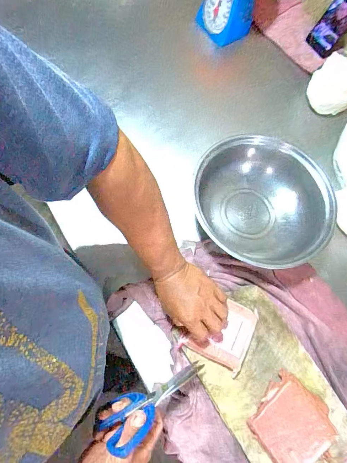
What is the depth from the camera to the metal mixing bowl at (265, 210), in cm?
58.0
